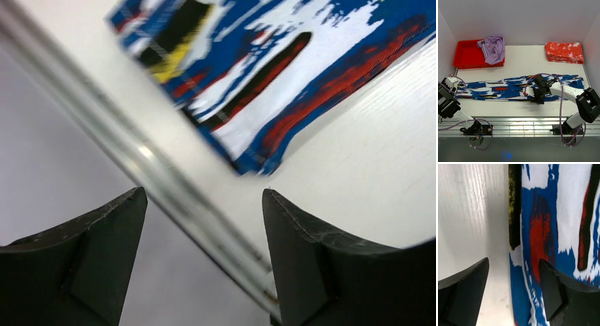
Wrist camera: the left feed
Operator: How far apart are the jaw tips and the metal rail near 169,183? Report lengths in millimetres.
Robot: 87 millimetres
